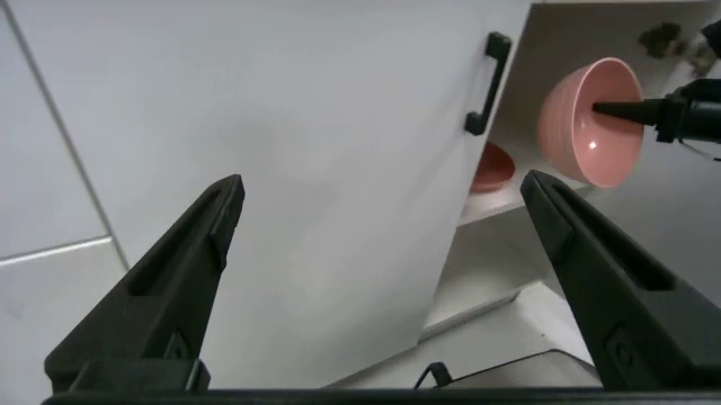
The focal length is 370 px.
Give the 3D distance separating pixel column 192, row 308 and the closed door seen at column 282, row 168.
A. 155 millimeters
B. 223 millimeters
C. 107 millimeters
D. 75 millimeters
B
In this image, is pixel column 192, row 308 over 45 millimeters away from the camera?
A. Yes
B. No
A
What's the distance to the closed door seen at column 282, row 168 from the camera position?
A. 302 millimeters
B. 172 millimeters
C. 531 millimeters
A
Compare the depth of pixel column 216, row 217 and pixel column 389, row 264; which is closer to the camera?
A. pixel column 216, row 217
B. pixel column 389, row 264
A
